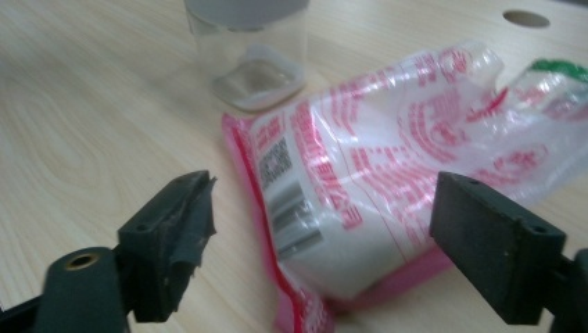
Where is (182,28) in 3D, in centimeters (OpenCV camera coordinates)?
(-12.5, -15.6, 33.8)

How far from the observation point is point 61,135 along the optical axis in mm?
223

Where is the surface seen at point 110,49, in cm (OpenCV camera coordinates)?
(-18.9, -12.1, 30.8)

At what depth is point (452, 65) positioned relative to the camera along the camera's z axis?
15.8cm

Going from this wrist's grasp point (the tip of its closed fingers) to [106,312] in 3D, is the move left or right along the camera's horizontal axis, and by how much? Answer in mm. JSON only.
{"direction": "left", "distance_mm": 39}

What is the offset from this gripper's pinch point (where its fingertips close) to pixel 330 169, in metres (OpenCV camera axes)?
(0.007, -0.005, 0.018)

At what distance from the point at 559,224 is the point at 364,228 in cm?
14.3

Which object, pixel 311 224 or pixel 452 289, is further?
pixel 452 289

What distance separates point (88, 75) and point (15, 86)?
0.059 metres

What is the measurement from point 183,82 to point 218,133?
0.259 ft

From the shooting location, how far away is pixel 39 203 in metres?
0.184

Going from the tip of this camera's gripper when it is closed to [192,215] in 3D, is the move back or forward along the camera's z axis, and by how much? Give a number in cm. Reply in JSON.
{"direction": "back", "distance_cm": 3.2}

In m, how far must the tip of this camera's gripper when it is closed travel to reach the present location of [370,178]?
0.031

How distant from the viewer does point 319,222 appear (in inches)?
4.74

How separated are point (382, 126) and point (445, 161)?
3.5 cm

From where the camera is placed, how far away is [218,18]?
18.6cm

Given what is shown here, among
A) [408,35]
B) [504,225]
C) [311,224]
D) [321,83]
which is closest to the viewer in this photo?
[504,225]

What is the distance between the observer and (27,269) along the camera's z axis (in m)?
0.157

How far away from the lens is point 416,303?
0.146 meters

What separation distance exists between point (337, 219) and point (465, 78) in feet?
0.362

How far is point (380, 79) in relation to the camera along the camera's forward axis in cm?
15.8

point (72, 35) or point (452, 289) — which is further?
point (72, 35)

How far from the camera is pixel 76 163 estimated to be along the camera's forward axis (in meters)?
0.206

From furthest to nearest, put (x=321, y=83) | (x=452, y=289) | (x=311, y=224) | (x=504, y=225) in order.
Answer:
(x=321, y=83) → (x=452, y=289) → (x=311, y=224) → (x=504, y=225)

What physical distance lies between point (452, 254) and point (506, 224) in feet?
0.072

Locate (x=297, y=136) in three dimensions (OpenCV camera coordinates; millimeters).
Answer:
(2, -14, 145)

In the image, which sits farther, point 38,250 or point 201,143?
point 201,143
